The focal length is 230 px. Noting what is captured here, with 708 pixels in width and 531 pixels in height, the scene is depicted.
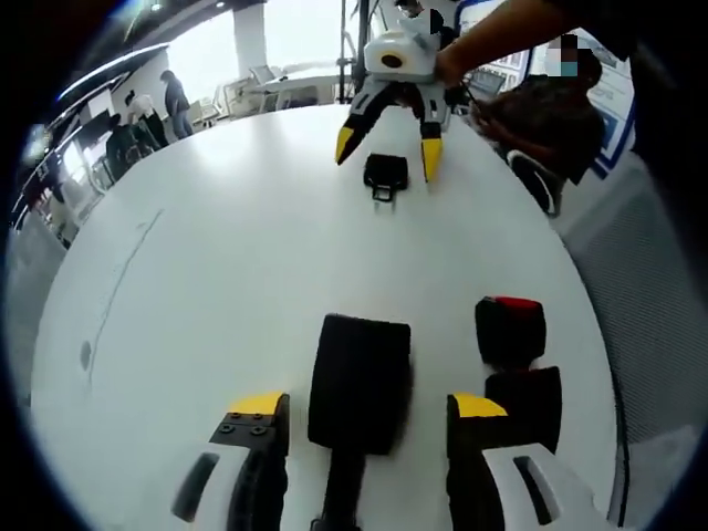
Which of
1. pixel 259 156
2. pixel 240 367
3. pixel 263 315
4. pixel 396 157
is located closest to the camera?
pixel 240 367

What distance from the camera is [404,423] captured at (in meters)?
0.128

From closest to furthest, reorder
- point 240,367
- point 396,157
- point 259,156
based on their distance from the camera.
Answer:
point 240,367 < point 396,157 < point 259,156

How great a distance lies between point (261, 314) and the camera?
16.7 cm

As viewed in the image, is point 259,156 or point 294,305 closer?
point 294,305

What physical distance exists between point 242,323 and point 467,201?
28.1 cm

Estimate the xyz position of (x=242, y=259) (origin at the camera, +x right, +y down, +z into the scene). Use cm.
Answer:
(-11.2, -2.0, 19.6)

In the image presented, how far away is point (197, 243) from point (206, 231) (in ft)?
0.062

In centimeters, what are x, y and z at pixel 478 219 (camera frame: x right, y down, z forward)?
(13.5, -7.3, 24.6)

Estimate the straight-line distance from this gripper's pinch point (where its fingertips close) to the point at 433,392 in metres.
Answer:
0.052

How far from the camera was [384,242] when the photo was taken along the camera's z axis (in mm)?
215

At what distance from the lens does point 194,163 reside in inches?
13.42

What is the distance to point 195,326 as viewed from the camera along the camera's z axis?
0.509 feet

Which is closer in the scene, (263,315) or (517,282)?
(263,315)

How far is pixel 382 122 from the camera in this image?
44.0 centimetres

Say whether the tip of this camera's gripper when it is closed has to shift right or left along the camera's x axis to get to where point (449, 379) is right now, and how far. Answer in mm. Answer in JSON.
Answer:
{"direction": "right", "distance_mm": 56}

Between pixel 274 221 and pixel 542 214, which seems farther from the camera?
pixel 542 214

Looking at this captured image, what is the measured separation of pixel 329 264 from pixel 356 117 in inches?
7.42

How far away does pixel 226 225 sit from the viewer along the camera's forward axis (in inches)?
8.77

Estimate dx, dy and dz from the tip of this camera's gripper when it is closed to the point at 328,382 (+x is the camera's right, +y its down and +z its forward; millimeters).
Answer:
(-23, -3, 5)

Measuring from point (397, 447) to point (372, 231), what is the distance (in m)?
0.184

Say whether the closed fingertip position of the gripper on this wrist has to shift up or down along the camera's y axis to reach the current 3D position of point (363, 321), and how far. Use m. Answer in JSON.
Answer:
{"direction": "up", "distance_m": 0.035}

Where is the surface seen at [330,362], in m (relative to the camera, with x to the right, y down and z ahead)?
(-0.019, 0.045, 0.125)

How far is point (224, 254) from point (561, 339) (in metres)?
0.339

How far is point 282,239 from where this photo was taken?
0.696 ft

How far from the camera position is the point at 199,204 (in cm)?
24.9

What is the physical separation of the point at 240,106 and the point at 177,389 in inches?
170.32
